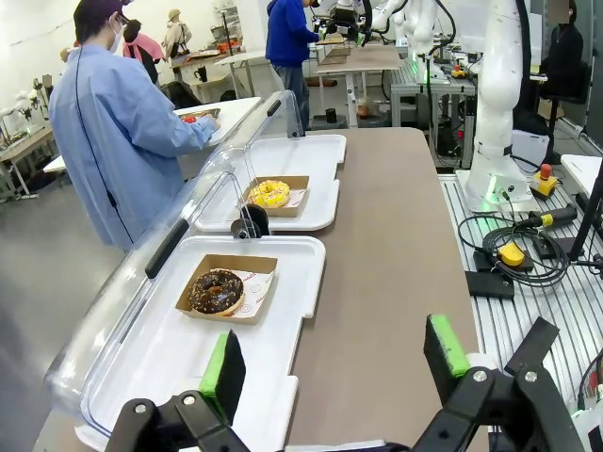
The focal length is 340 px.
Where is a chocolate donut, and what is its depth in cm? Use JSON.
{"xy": [217, 294], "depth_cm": 52.6}
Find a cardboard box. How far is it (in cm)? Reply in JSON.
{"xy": [258, 268], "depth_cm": 58.8}
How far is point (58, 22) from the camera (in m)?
3.542
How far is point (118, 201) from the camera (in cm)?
86.5
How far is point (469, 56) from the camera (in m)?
2.237
